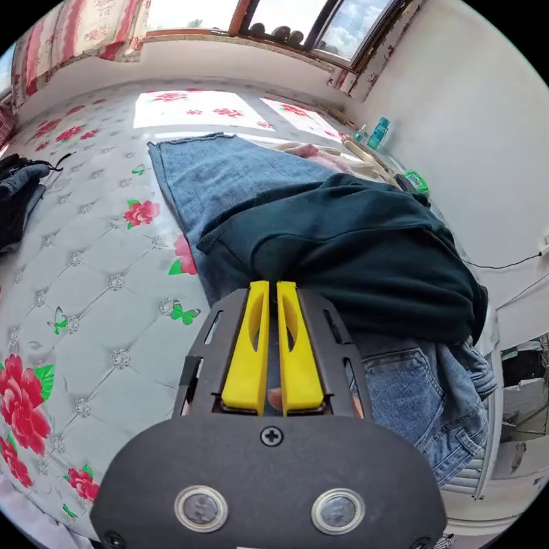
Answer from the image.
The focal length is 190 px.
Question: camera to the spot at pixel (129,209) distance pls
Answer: 413 mm

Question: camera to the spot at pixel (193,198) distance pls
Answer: 435 mm

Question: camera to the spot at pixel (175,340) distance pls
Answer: 329 mm

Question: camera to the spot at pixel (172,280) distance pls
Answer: 377 mm

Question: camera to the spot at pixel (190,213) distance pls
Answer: 425 mm

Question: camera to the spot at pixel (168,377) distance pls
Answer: 295 mm

